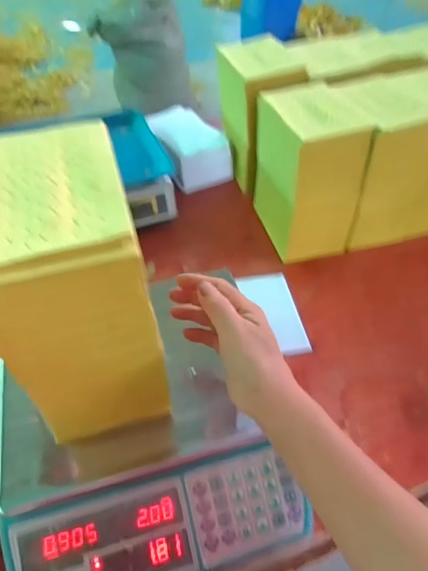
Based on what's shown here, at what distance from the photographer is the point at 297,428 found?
329 millimetres

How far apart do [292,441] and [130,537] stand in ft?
0.641

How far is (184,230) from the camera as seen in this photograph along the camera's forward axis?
2.559 ft

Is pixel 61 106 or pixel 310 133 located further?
pixel 61 106

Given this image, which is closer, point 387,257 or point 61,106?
point 387,257

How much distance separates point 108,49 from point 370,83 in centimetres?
193.6

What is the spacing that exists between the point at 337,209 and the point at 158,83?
2012 mm

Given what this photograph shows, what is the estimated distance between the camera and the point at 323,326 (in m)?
0.629

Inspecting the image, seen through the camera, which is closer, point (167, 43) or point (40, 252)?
point (40, 252)

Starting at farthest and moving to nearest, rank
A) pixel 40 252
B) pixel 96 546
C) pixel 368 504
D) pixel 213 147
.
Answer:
pixel 213 147, pixel 96 546, pixel 368 504, pixel 40 252

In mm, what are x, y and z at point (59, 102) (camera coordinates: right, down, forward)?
(-965, -1141, 2572)

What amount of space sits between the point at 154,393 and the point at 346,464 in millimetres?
188

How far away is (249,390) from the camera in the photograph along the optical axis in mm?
343

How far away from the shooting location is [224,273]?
22.01 inches

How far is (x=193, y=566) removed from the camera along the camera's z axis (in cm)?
40.0

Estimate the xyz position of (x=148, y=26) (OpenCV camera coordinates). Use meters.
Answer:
(-0.337, -1.325, 2.114)

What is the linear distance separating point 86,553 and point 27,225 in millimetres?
311

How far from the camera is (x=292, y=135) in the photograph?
1.918 feet

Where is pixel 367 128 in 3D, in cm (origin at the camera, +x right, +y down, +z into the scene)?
(21.6, -22.0, 58.1)

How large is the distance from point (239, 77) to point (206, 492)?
64.0 centimetres

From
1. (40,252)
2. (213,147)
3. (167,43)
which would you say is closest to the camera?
(40,252)

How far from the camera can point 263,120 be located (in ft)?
2.215

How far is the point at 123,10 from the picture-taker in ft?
6.661
